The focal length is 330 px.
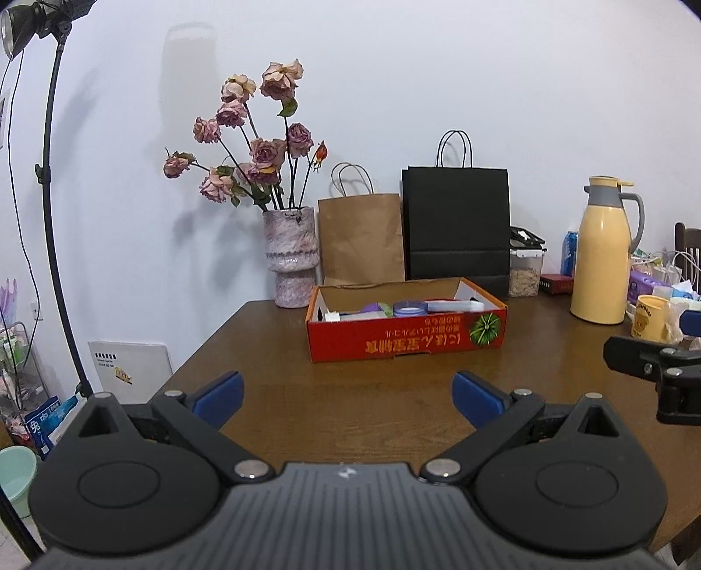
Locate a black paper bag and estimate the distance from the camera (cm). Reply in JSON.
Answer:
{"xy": [456, 228], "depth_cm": 72.2}

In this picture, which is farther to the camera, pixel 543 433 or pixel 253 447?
pixel 253 447

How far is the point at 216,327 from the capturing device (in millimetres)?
937

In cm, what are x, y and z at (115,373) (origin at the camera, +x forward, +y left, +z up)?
(100.3, 90.3, -31.3)

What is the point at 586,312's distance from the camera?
22.21 inches

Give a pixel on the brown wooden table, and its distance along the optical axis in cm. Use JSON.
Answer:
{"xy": [350, 403], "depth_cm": 39.6}

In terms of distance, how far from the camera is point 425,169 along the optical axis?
70.1cm

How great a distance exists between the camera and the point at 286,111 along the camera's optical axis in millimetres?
538

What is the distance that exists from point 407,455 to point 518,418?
25.5 cm

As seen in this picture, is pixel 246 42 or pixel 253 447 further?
pixel 246 42

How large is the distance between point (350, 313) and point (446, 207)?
327mm

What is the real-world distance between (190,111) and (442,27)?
30.17 inches

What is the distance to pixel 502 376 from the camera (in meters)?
0.42

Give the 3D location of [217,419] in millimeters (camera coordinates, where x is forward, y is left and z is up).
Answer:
(112, 50, -49)

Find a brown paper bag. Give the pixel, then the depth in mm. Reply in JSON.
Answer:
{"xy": [360, 239], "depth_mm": 783}

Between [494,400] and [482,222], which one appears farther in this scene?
[482,222]

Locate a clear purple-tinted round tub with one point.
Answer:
[409, 308]

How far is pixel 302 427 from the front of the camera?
351 mm

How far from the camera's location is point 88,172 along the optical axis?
0.81m

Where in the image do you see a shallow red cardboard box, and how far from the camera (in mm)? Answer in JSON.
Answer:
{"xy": [405, 340], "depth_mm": 497}

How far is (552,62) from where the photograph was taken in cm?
66.8

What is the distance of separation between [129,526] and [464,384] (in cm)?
12.4
